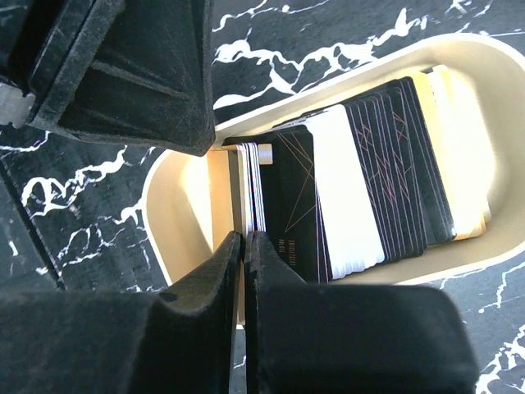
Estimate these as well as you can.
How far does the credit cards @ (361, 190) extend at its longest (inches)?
4.7

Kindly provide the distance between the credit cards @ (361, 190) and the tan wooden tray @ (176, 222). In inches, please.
4.2

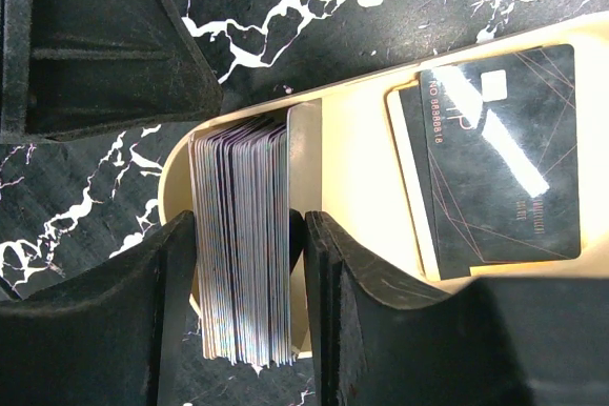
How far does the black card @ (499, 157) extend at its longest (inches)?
3.3

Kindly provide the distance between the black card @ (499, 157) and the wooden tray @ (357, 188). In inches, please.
2.3

